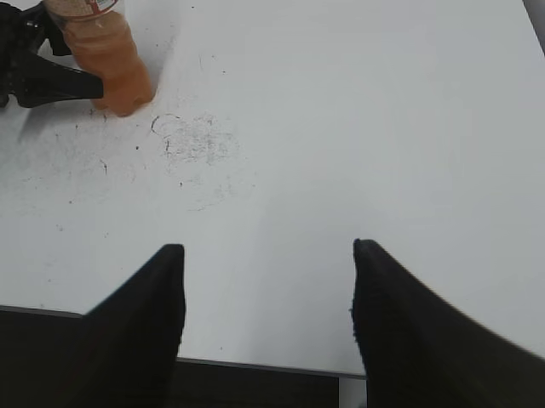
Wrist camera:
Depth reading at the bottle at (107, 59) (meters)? 0.353
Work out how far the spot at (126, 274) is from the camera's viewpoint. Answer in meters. 0.335
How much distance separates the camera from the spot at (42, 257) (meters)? 0.341
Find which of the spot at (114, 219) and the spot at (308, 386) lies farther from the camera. spot at (114, 219)
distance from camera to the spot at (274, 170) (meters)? 0.392
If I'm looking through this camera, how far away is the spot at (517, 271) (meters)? 0.340
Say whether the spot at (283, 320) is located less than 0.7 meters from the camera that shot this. yes
